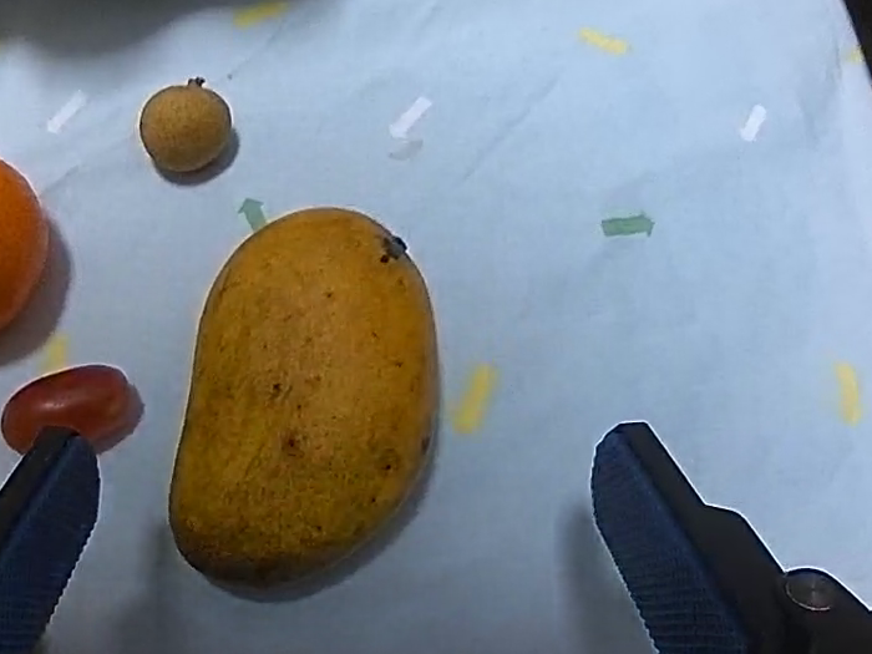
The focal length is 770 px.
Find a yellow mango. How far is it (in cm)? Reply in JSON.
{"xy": [307, 393], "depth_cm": 13.4}
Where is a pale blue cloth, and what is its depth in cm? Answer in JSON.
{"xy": [583, 162], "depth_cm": 19.0}
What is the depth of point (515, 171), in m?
0.190
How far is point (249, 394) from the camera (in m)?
0.135
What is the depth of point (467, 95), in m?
0.201
